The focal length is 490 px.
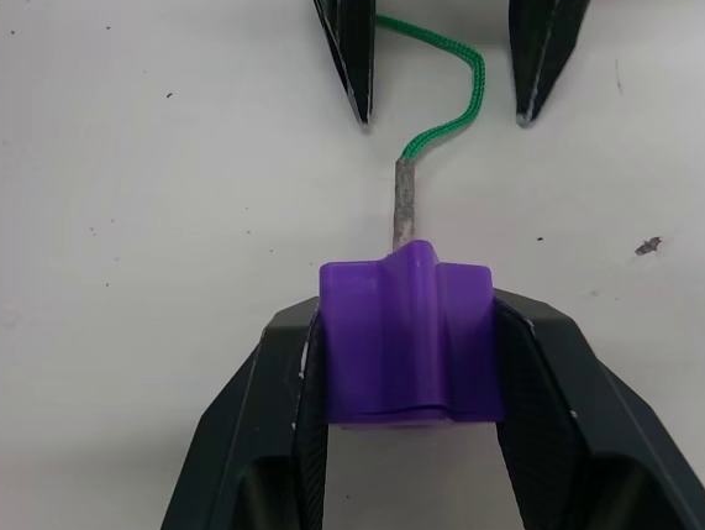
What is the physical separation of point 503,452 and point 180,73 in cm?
12.1

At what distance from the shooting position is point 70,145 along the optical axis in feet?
0.405

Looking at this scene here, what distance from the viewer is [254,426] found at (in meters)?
0.061

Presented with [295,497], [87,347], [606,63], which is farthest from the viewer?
[606,63]

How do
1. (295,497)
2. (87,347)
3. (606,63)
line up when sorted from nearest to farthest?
(295,497)
(87,347)
(606,63)

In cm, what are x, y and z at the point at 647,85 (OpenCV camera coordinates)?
(7.9, -4.8, 12.8)

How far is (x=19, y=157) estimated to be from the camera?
122 mm

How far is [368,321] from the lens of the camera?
0.272 feet

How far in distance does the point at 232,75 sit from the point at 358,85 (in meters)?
0.037

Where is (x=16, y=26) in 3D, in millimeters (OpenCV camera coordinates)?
(-95, -67, 137)

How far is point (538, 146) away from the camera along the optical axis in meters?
0.121

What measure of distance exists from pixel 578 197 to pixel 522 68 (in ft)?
0.113

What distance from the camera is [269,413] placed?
6.3cm

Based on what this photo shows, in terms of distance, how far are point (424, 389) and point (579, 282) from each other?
0.056m

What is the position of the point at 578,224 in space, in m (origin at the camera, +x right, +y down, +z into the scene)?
(0.054, -0.010, 0.114)

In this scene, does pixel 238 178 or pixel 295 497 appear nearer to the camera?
pixel 295 497

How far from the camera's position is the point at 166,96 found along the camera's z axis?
12.8 cm

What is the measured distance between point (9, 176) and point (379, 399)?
109mm

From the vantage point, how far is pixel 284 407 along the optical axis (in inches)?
2.49

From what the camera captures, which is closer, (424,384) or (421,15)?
(424,384)

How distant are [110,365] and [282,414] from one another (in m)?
0.060

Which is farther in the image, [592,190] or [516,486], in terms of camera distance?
[592,190]

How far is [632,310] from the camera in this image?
0.107m
